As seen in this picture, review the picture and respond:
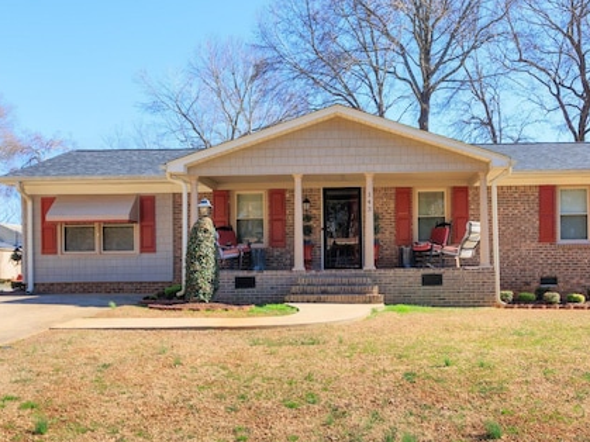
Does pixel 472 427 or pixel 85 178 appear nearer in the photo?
pixel 472 427

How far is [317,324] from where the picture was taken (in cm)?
880

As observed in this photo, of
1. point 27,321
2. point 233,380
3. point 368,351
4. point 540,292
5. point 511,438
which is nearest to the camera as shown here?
point 511,438

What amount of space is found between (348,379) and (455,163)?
759 centimetres

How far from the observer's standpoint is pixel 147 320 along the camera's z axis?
9346mm

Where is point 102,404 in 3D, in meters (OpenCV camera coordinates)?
(-1.56, 1.50, 5.14)

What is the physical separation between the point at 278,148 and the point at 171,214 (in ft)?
13.0

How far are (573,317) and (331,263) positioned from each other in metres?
6.31

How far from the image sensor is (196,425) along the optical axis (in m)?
4.68

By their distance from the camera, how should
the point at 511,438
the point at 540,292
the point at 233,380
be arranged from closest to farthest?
1. the point at 511,438
2. the point at 233,380
3. the point at 540,292

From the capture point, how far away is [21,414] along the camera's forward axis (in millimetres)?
4946

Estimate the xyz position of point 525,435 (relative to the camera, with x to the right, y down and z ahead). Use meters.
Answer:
(1.64, 1.53, 4.23)

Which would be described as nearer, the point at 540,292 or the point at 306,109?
the point at 540,292

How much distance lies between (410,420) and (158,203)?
1158 centimetres

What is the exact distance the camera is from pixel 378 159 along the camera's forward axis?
12354 millimetres

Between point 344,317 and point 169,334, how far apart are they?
2.62 m

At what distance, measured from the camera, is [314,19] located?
2470 centimetres

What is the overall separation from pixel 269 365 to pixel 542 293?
8983 millimetres

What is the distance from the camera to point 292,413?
4.88 meters

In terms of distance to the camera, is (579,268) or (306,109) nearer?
(579,268)

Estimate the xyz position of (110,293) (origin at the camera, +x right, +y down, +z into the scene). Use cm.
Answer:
(-444, 175, 1515)

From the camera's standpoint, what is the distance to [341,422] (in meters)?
4.65

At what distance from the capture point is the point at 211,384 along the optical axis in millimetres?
5640
